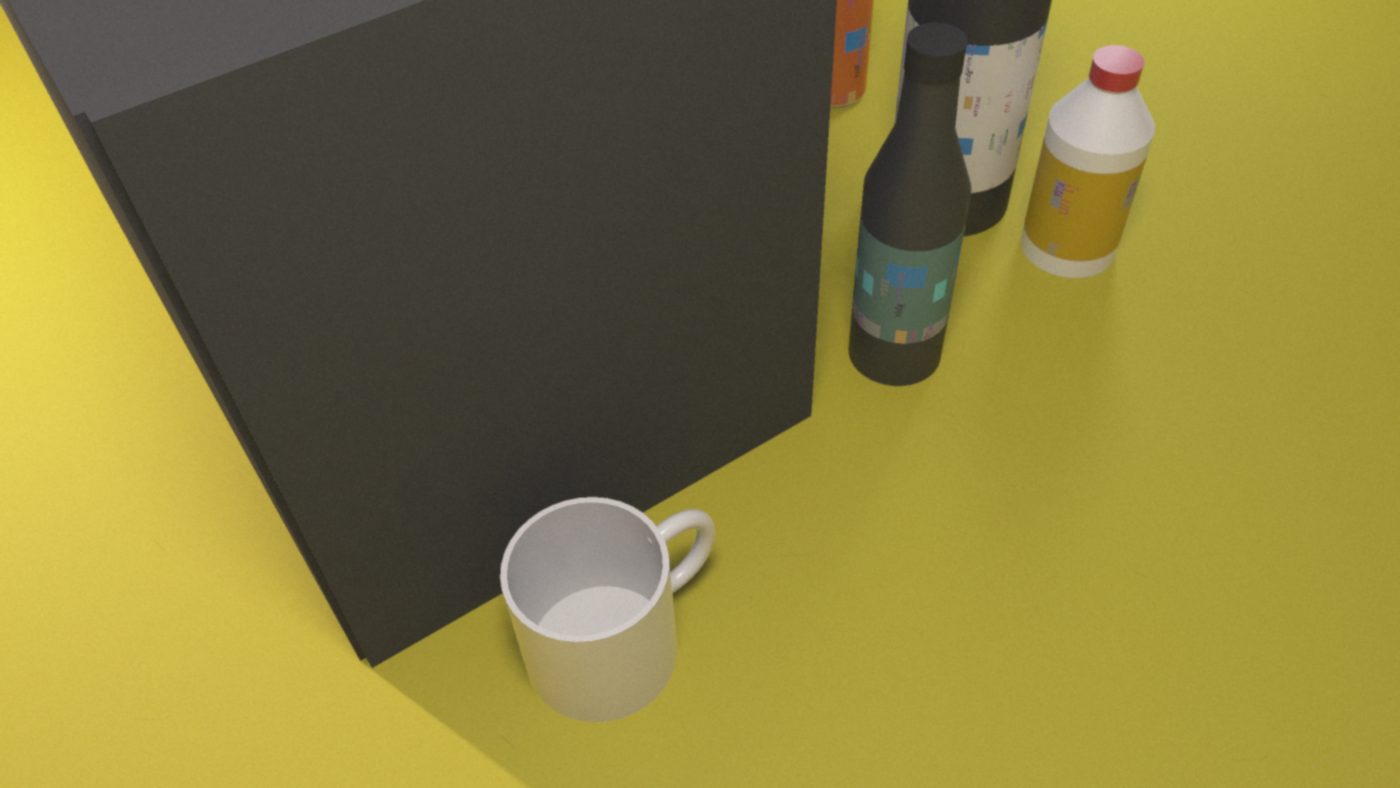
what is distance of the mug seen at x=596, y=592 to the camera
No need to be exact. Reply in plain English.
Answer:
Estimated at 26 in.
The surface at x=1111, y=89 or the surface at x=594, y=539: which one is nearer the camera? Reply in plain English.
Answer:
The surface at x=594, y=539 is nearer.
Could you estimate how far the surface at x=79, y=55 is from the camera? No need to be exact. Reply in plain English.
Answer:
Maybe 15 in.
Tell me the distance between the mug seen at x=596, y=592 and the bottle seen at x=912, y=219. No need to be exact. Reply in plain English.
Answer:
Approximately 11 in.
